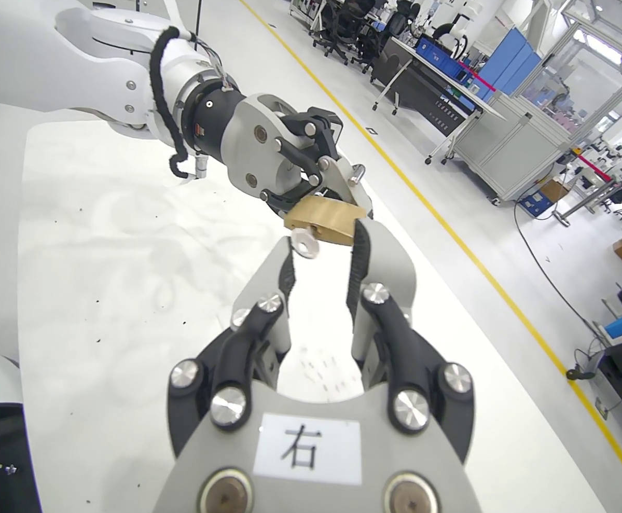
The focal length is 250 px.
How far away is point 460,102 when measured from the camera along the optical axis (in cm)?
250.2

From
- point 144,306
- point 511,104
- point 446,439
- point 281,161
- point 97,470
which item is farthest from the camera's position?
point 511,104

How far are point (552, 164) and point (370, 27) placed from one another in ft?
12.94

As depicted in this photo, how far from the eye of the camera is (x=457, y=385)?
0.07m

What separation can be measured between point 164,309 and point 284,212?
0.21 metres

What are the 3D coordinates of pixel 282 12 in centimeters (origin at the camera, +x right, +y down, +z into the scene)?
(-59.9, -523.8, 471.9)

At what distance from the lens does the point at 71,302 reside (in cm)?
26.3

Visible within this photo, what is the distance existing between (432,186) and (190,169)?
2.58 metres

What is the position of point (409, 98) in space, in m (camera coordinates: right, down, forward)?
(1.279, -2.025, 2.969)

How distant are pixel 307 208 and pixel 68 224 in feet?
1.13

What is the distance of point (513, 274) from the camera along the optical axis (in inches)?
81.09

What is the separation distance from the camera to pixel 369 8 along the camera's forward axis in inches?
144.73

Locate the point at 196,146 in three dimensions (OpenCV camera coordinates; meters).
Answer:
(-0.094, -0.092, 0.199)

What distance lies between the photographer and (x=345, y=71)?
3839 mm

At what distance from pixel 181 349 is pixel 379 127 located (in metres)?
3.28

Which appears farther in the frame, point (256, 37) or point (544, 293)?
point (256, 37)

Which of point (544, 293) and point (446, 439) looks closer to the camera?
point (446, 439)

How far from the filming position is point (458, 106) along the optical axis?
2534 millimetres

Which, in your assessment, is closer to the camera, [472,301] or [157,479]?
[157,479]

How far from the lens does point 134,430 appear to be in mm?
229

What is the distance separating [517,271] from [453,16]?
3.61 m

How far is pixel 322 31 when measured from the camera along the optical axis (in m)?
4.12

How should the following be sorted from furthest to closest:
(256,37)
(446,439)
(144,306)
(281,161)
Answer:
(256,37) > (144,306) > (281,161) > (446,439)
